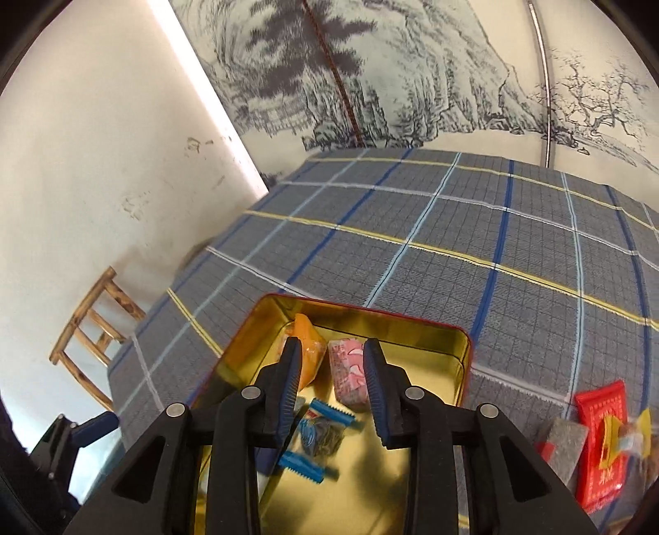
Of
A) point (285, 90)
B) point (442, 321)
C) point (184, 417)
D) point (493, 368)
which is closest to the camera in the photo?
point (184, 417)

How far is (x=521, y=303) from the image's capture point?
0.598 feet

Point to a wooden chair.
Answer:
(94, 320)

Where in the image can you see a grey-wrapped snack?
[566, 444]

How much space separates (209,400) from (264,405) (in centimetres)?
14.0

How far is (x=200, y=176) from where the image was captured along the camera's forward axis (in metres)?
0.838

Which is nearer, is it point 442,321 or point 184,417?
point 184,417

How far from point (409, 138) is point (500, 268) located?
47.9 centimetres

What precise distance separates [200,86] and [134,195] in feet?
1.586

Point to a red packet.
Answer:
(599, 437)

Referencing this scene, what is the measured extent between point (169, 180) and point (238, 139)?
0.310 metres

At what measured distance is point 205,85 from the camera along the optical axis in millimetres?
653

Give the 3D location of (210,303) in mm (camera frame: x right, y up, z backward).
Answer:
(-167, -33, -323)

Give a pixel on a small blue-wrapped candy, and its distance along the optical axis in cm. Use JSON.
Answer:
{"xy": [324, 437], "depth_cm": 14.8}

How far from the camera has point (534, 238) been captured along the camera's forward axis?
22.0 centimetres

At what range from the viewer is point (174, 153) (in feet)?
2.378

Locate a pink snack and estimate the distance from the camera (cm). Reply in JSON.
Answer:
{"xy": [350, 375], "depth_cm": 16.4}

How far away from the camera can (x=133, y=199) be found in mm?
662

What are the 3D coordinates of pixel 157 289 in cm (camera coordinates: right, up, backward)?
(-67.7, -4.3, -82.5)

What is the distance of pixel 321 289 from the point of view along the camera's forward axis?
27.5cm

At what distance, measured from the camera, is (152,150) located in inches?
25.73

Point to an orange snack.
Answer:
(308,354)

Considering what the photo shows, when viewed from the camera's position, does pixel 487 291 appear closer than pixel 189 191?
Yes
